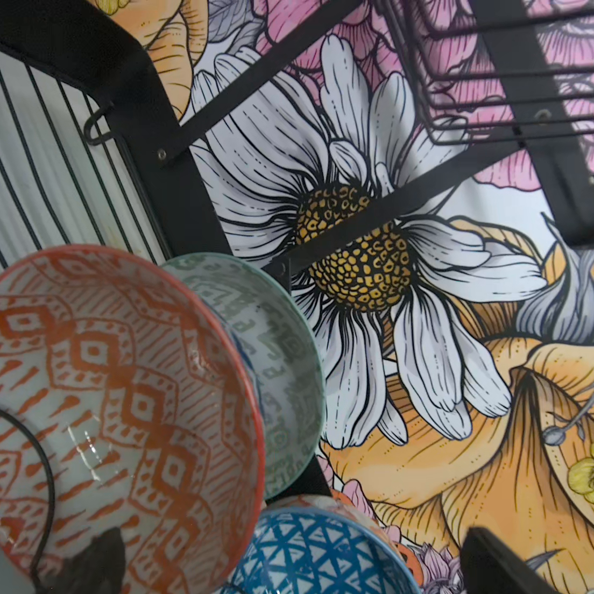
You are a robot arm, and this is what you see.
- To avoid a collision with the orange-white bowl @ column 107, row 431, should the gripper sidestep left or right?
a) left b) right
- b)
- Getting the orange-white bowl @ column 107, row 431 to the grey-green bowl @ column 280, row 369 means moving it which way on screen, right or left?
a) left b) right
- b)
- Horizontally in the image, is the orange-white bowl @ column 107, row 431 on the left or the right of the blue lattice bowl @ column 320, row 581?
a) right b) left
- b)
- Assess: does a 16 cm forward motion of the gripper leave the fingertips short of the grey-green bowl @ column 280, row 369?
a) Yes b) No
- b)
